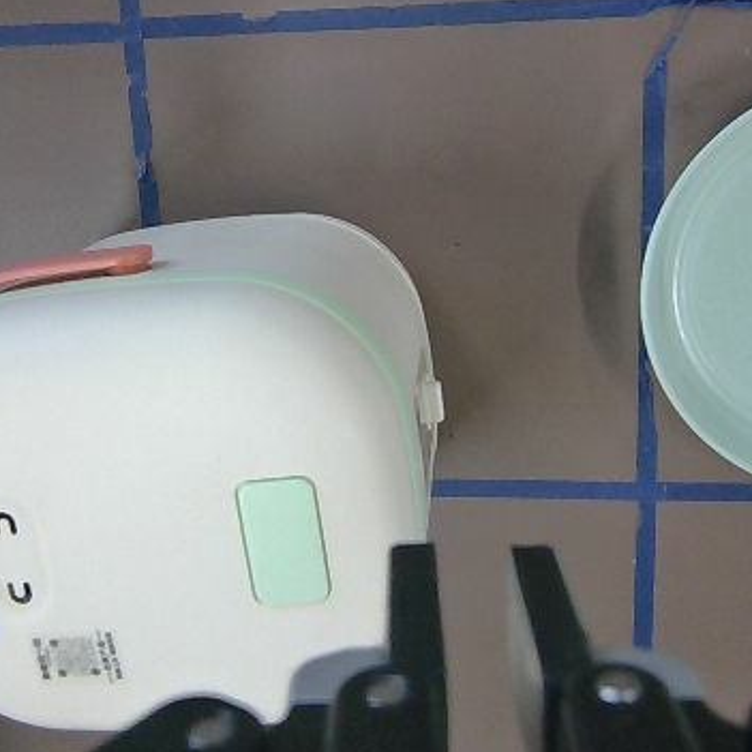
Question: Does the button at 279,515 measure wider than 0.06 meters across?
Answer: No.

